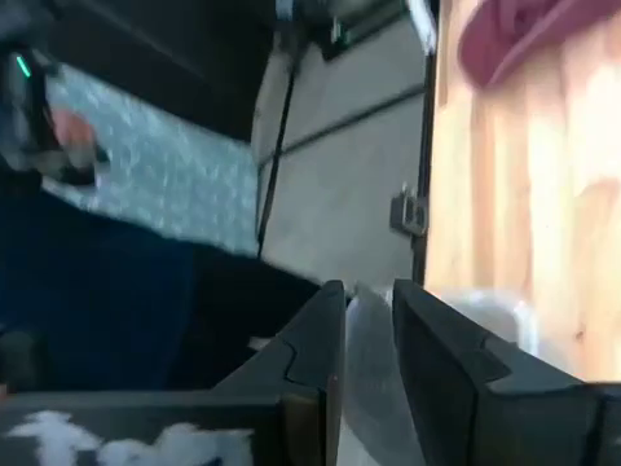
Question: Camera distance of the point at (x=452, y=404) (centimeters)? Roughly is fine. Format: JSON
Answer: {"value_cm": 7}

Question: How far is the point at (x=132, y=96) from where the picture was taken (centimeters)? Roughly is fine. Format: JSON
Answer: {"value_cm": 242}

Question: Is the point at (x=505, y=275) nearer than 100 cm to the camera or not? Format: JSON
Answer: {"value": true}

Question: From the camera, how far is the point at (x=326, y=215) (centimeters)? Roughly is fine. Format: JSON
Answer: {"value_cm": 214}

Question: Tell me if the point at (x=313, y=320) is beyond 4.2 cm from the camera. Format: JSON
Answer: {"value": true}

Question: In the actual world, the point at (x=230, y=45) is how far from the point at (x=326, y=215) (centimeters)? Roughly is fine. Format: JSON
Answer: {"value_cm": 152}

